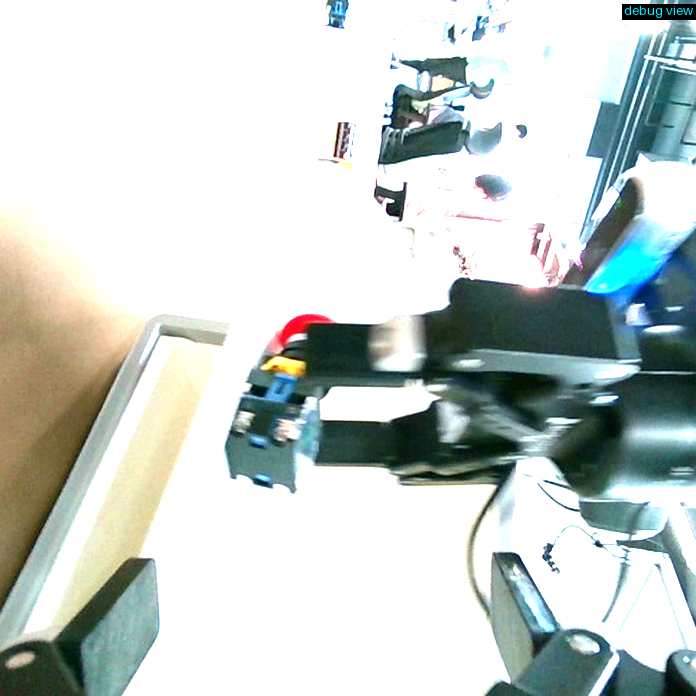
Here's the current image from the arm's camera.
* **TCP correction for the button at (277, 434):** 0.025 meters to the left, 0.025 meters up
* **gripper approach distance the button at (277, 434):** 0.064 meters
